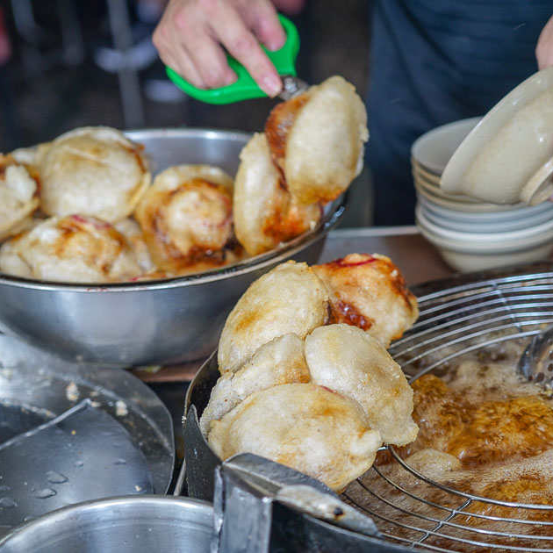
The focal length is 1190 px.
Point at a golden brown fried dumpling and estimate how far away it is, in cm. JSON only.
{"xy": [300, 433], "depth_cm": 63.3}
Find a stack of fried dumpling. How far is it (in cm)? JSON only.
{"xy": [147, 207], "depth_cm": 90.2}
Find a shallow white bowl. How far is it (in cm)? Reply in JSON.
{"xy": [491, 248], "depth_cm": 94.6}
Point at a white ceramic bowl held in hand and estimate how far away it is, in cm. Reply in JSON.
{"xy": [516, 144], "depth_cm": 80.1}
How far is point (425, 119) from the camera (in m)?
1.26
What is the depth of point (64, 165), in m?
0.90
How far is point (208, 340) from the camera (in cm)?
84.5
